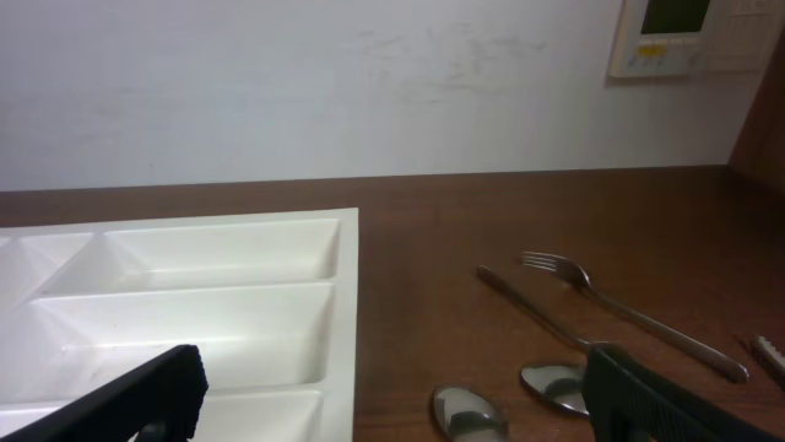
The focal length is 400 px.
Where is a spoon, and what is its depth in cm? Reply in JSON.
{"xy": [472, 422], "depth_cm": 26.3}
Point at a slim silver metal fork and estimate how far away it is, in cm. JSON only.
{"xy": [552, 263], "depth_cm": 41.0}
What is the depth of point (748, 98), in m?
0.57
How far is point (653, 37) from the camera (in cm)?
51.8
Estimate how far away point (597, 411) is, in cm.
8.8
